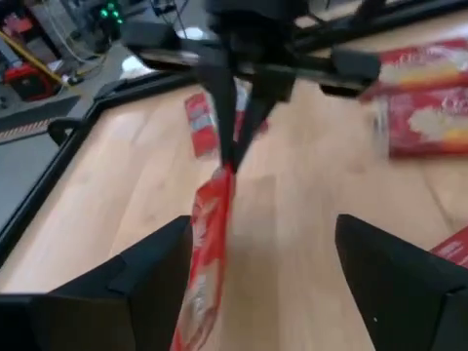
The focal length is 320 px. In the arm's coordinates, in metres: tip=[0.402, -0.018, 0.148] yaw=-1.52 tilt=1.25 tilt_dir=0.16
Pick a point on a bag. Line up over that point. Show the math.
Bag: at (205, 245)
Going straight down, the gripper lands: below the picture
Gap right in the picture: about -0.052 m
Gap up in the picture: about 0.052 m
Picture right, in the arm's axes = (cos(yaw), sin(yaw)) = (cos(-1.52), sin(-1.52)) = (0.051, -0.999)
Picture up, in the arm's axes = (-sin(yaw), cos(yaw)) = (0.999, 0.051)
Move = gap right * picture right + gap up * picture up = -0.052 * (0.051, -0.999) + 0.052 * (0.999, 0.051) = (0.049, 0.055) m
New position = tip + move = (0.402, -0.018) + (0.049, 0.055) = (0.451, 0.037) m
Length of the move = sqrt(0.049^2 + 0.055^2) = 0.074 m
Lined up before the move (within 0.02 m)? 0.074 >= 0.02, so no
